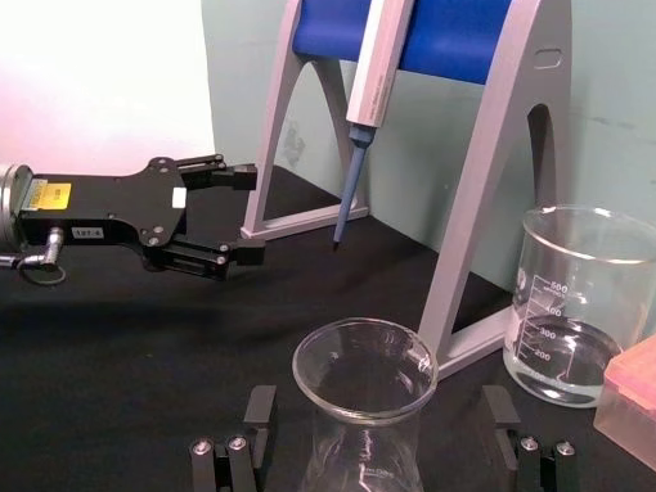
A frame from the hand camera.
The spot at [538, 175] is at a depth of 37 cm.
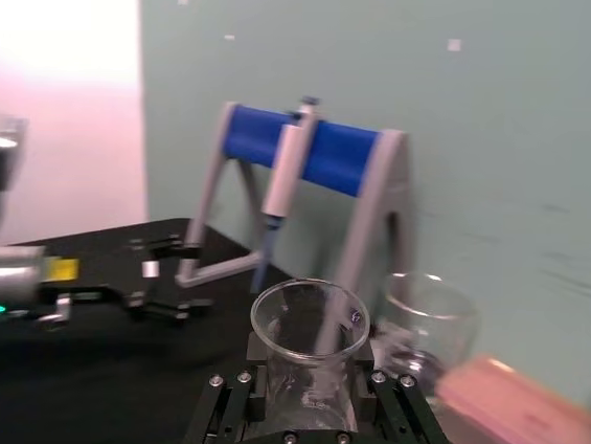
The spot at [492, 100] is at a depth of 40 cm.
